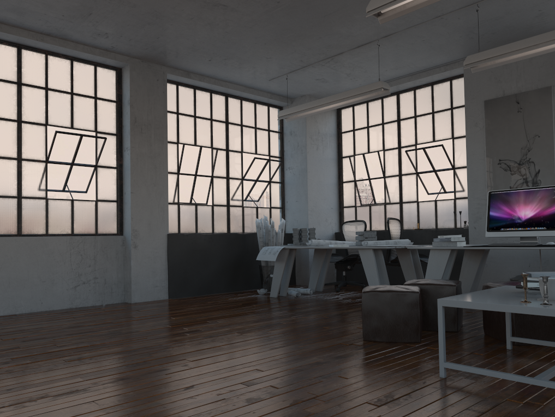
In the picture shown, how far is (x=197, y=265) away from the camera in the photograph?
703cm

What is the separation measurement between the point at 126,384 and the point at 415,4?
11.1ft

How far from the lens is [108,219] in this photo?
6.43m

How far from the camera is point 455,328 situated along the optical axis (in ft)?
13.1

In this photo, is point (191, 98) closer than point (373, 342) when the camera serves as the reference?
No

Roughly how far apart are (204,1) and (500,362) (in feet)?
14.1

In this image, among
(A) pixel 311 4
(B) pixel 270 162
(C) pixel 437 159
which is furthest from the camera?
(B) pixel 270 162

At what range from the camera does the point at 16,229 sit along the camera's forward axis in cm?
566

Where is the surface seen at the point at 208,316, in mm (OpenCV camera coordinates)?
(-733, 1147, 5127)

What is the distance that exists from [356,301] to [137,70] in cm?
420

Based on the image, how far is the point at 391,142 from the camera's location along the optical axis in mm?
8056

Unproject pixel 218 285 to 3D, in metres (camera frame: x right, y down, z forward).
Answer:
(-0.89, 1.16, 7.24)

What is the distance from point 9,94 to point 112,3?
1.77 meters

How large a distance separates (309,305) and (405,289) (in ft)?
7.22

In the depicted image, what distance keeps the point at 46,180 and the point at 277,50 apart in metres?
3.34

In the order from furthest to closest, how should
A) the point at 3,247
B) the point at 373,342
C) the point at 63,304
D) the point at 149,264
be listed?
the point at 149,264, the point at 63,304, the point at 3,247, the point at 373,342

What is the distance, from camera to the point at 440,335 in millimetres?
2742

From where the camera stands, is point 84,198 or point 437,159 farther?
point 84,198

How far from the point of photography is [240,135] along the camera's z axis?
26.5 ft

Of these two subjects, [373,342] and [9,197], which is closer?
[373,342]

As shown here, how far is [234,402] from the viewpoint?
238 centimetres

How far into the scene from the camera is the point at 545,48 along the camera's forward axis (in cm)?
474

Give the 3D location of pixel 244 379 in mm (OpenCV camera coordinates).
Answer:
(-190, 986, 2775)
